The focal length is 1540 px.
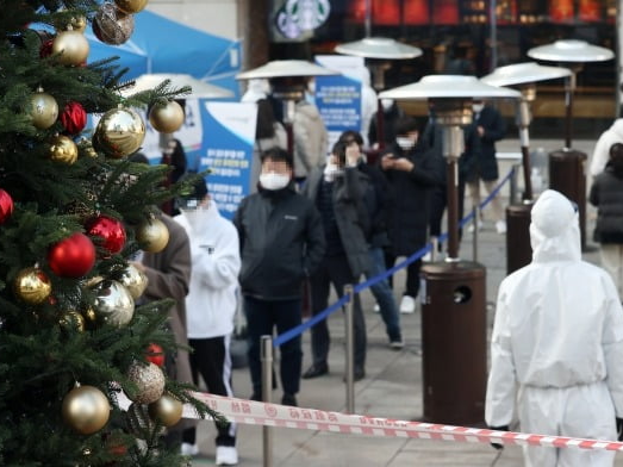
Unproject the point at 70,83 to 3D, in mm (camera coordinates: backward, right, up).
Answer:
(-4136, -647, 402)

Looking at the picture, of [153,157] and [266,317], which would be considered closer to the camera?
[266,317]

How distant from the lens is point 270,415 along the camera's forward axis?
7806 mm

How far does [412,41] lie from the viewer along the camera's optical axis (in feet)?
83.9

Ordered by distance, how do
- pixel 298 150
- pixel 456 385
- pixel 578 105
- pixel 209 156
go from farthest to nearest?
pixel 578 105
pixel 298 150
pixel 209 156
pixel 456 385

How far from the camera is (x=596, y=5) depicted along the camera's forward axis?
24.6 meters

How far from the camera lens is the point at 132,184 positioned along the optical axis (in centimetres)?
440

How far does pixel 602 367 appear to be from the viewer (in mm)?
7435

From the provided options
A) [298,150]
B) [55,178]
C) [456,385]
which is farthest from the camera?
[298,150]

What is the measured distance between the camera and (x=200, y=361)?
10.3 meters

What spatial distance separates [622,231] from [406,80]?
37.2ft

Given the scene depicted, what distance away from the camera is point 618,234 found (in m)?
14.6

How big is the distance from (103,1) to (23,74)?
626 mm

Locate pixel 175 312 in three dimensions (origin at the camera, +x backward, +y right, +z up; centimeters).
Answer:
(-914, -81, -47)

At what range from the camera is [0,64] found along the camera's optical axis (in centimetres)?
404

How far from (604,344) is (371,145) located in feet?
34.7

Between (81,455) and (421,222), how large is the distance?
10.8 metres

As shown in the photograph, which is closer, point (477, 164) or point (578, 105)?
point (477, 164)

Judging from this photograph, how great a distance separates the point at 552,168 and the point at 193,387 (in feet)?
47.4

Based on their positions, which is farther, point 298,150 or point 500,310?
point 298,150

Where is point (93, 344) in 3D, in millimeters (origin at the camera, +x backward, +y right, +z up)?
(-4147, -588, -300)

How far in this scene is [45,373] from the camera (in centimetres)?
401

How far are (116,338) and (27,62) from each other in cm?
78
